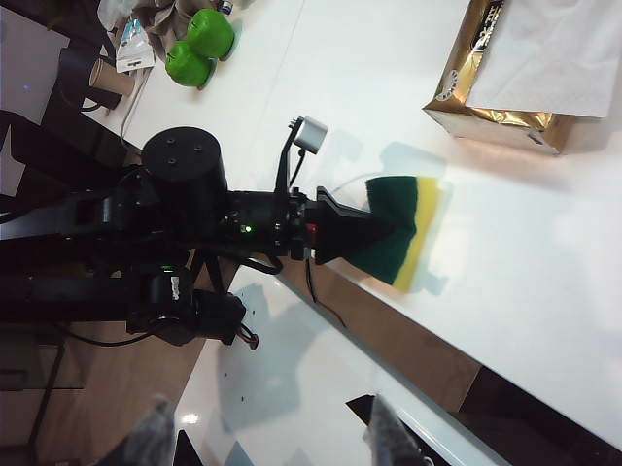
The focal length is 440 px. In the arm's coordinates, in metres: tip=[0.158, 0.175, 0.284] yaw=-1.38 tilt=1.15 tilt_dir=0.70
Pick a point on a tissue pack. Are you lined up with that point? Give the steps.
Tissue pack: pixel (540, 131)
Going straight down, the gripper lands: right of the image
Offset right in the image ≈ -0.004 m
Offset up in the image ≈ 0.173 m
Image right, in the arm's axes = (cos(yaw), sin(yaw)) = (cos(-1.38), sin(-1.38)) = (0.190, -0.982)
Image up, in the arm's axes = (-sin(yaw), cos(yaw)) = (0.982, 0.190)
Move = offset right * image right + offset up * image up = -0.004 * (0.190, -0.982) + 0.173 * (0.982, 0.190) = (0.169, 0.037) m
Target = tip + move = (0.158, 0.175) + (0.169, 0.037) = (0.327, 0.212) m
Distance to move = sqrt(0.169^2 + 0.037^2) = 0.173 m
Lined up (within 0.02 m)? 0.173 >= 0.02, so no
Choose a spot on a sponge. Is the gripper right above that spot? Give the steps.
Sponge: pixel (402, 201)
Going straight down, the gripper lands: right of the image
Offset right in the image ≈ -0.143 m
Offset up in the image ≈ 0.179 m
Image right, in the arm's axes = (cos(yaw), sin(yaw)) = (cos(-1.38), sin(-1.38)) = (0.190, -0.982)
Image up, in the arm's axes = (-sin(yaw), cos(yaw)) = (0.982, 0.190)
Move = offset right * image right + offset up * image up = -0.143 * (0.190, -0.982) + 0.179 * (0.982, 0.190) = (0.149, 0.174) m
Target = tip + move = (0.158, 0.175) + (0.149, 0.174) = (0.307, 0.349) m
Distance to move = sqrt(0.149^2 + 0.174^2) = 0.229 m
Lined up (within 0.02 m)? 0.229 >= 0.02, so no
